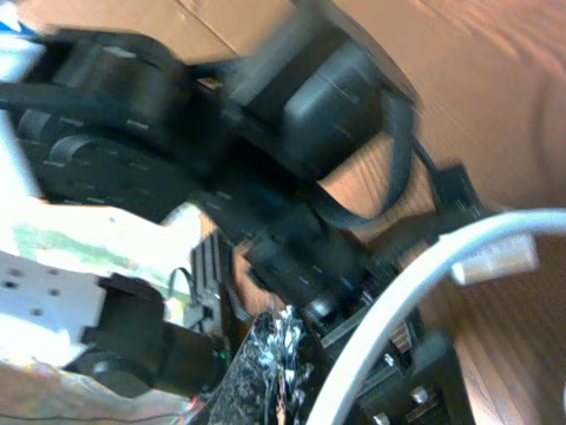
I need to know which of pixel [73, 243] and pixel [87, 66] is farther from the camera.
pixel [73, 243]

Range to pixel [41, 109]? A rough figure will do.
0.14 meters

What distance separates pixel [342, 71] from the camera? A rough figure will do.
0.15 meters

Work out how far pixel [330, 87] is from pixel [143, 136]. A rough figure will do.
0.08 meters

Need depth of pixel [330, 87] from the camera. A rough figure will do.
0.15 meters

